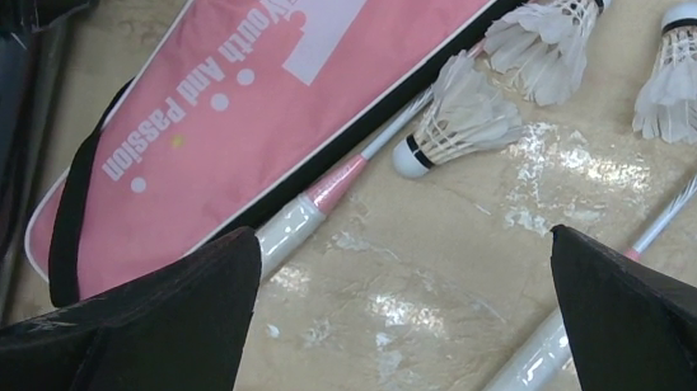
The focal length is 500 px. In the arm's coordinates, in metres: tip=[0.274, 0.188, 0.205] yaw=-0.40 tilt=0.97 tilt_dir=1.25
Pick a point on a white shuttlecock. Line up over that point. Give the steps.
White shuttlecock: at (695, 100)
Going straight down, the gripper lands at: (440, 230)
Offset right in the image ≈ 0.145 m
Offset up in the image ≈ 0.073 m
Image right, in the arm's axes = (cos(yaw), sin(yaw)) = (cos(-0.40), sin(-0.40)) = (0.921, -0.389)
Image up, in the arm's axes = (-sin(yaw), cos(yaw)) = (0.389, 0.921)
Move = offset right * image right + offset up * image up = 0.145 * (0.921, -0.389) + 0.073 * (0.389, 0.921) = (0.162, 0.011) m
Goal = tip + move = (0.274, 0.188) + (0.162, 0.011) = (0.436, 0.199) m
Length of the move = sqrt(0.162^2 + 0.011^2) = 0.162 m
Lined up to begin with (within 0.02 m)? 0.162 >= 0.02, so no
